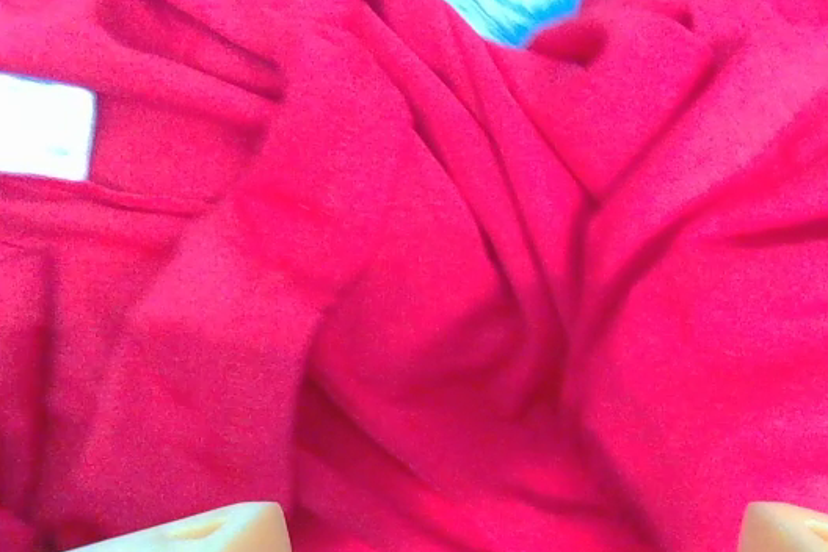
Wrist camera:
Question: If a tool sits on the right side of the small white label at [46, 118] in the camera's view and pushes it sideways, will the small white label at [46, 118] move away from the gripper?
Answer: yes

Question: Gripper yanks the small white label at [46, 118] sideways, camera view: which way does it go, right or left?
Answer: right

